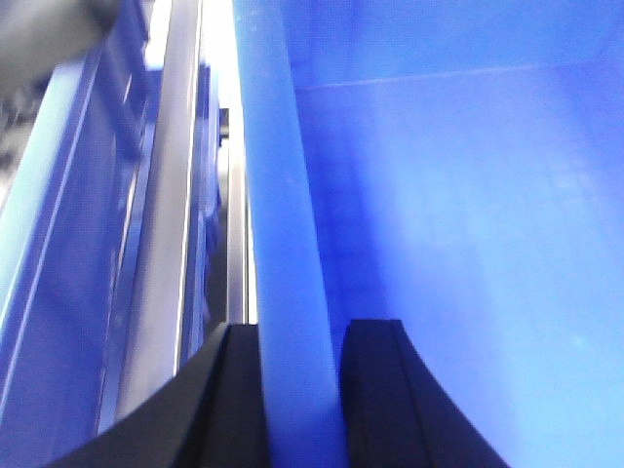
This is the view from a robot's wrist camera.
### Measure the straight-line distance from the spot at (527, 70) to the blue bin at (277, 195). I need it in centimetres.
29 cm.

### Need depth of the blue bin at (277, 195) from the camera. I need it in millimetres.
130 mm.

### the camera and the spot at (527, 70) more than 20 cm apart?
Yes.

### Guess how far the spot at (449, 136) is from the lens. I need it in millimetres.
323 mm.

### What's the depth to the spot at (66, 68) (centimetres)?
27 cm.

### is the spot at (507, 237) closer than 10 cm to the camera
No.

